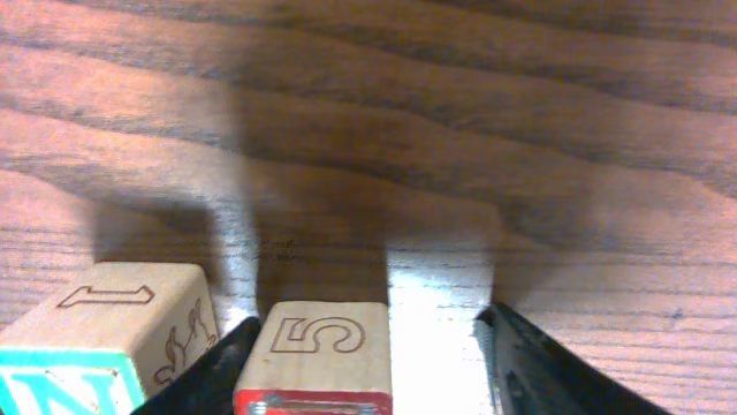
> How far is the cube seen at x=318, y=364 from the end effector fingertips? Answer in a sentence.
The separation between the fingertips and the cube seen at x=318, y=364 measures 0.022 m.
